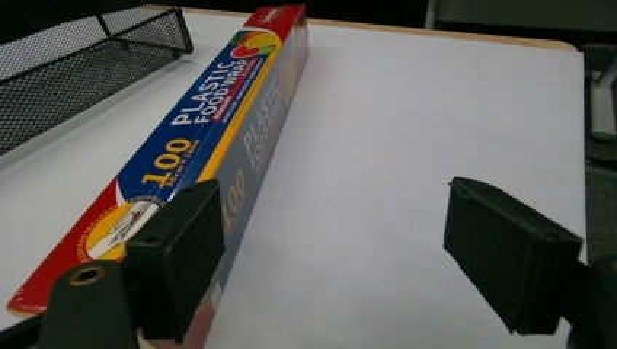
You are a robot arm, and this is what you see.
Q: For my depth test, please say which of the point at column 133, row 95 and the point at column 414, row 255 is the farther object.
A: the point at column 133, row 95
Q: From the camera's point of view, how much farther is the point at column 290, row 243 than the point at column 507, row 240?
A: 11.4 cm
Q: Pick the nearer of the box at column 219, row 124 and the point at column 566, row 54.
A: the box at column 219, row 124
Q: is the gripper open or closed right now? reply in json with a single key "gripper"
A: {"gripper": "open"}
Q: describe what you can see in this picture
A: a long, colorful box of plastic food wrap lies on a white tabletop, with a black mesh basket or tray behind it on the left. two black gripper fingers reach in from the bottom, the left one overlapping the near part of the box. past the table's far and right edges it's mostly dark.
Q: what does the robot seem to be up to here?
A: it's probably lining up to grab something on the table, maybe the long carton, but nothing is being held yet.
